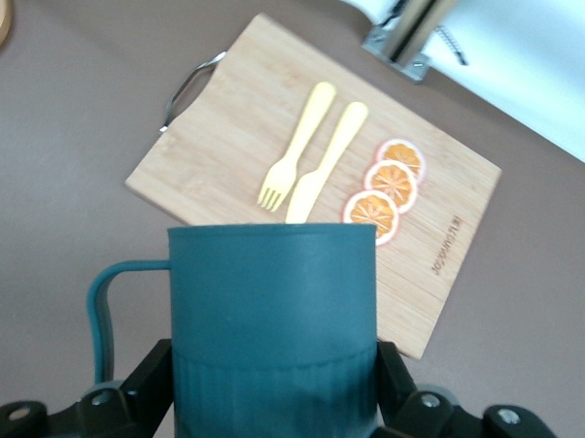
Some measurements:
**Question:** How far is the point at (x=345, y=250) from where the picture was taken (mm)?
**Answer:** 117 mm

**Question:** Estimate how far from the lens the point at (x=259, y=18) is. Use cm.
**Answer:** 42 cm

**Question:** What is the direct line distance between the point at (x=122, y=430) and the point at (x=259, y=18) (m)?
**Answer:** 0.43 m

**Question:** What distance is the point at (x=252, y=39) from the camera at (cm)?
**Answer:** 41 cm

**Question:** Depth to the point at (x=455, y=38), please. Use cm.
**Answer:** 50 cm

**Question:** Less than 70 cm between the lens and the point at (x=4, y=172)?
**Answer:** Yes

